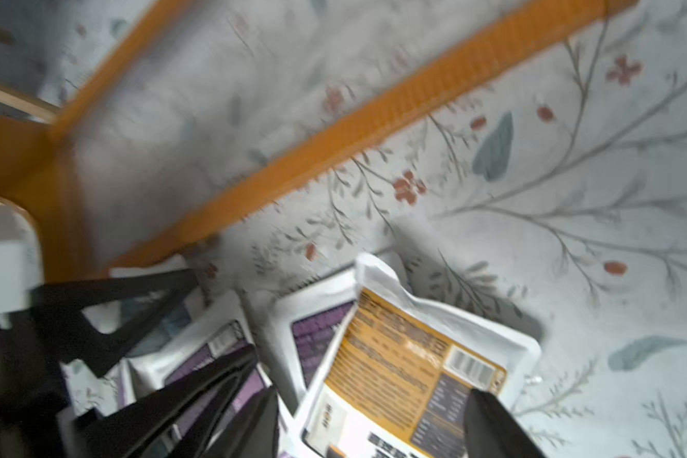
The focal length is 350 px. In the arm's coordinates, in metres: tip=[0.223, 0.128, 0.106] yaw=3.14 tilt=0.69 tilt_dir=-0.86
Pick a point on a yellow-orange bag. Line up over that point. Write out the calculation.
Yellow-orange bag: pixel (405, 391)
Spot straight below the gripper: (459, 334)
Offset right in the picture ≈ -0.025 m
Offset up in the picture ≈ -0.027 m
Picture right, in the arm's axes = (cos(yaw), sin(yaw)) = (cos(3.14), sin(3.14)) = (-1.000, 0.002)
Picture up, in the arm's axes = (-sin(yaw), cos(yaw)) = (-0.002, -1.000)
Move = offset right × picture right + offset up × picture up = -0.025 × (-1.000, 0.002) + (-0.027) × (-0.002, -1.000) = (0.025, 0.027) m
New position = tip + move = (0.223, 0.128) + (0.025, 0.027) = (0.248, 0.155) m
Length of the move = √(0.025² + 0.027²) = 0.037 m
Lined up to begin with (within 0.02 m)? 0.037 ≥ 0.02, so no
